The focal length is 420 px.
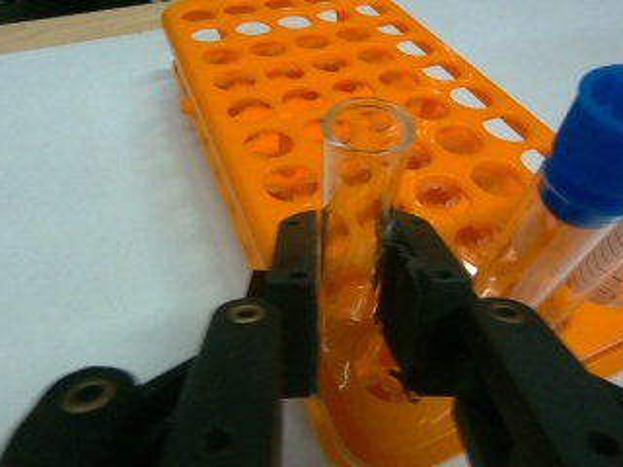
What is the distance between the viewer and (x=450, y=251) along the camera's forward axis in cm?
8.3

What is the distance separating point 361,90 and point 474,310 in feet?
0.444

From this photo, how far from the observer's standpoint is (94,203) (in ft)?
0.650

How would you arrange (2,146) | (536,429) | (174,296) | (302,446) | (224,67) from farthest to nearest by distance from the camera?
(2,146), (224,67), (174,296), (302,446), (536,429)

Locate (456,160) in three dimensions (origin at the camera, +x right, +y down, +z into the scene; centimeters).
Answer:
(5.2, -2.6, 15.3)

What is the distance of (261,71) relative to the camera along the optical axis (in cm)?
18.8

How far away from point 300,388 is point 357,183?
0.143 ft

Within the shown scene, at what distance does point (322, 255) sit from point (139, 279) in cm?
11.4

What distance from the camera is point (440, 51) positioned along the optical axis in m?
0.204

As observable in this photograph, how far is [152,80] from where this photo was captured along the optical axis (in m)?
0.266

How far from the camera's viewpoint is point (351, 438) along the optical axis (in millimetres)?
80

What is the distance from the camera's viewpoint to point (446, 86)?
0.603ft

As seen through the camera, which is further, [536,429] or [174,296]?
[174,296]

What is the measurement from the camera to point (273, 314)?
0.071 meters

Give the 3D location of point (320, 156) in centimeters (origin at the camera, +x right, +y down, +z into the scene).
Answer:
(0.3, -2.8, 15.2)

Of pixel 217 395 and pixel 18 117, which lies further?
pixel 18 117

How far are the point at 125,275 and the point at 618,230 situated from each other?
0.543 ft

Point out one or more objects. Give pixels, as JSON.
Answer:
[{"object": "clear uncapped tube", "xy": [365, 170]}]
